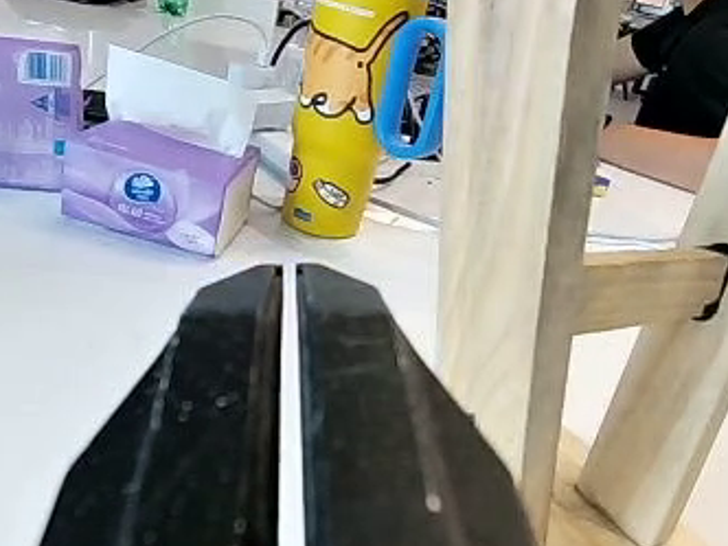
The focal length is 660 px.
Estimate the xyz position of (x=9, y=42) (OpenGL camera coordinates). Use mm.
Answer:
(-243, 158, -424)

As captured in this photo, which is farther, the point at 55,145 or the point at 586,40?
the point at 55,145

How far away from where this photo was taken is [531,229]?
18.6 cm

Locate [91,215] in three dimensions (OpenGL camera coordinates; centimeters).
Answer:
(-19.7, 4.1, -45.7)

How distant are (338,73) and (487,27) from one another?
31.8 centimetres

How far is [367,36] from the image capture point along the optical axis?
466mm

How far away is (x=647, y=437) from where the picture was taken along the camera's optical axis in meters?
0.292

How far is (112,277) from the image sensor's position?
410 mm

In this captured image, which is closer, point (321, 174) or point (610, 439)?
point (610, 439)

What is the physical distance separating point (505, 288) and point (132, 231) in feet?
1.090

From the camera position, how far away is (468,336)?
0.690ft

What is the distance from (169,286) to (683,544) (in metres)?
0.299

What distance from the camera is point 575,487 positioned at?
1.008 ft

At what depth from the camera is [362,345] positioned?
0.074 m

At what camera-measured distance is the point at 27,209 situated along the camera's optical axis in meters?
0.461

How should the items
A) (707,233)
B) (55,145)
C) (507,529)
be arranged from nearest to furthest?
(507,529) < (707,233) < (55,145)

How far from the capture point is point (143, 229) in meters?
0.455

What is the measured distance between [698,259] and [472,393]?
107mm

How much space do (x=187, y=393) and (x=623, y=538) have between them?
0.270 meters

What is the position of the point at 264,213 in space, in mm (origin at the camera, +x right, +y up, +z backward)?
(-85, 50, -554)

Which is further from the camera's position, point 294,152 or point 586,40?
point 294,152

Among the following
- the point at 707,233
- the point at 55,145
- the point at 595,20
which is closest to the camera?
the point at 595,20
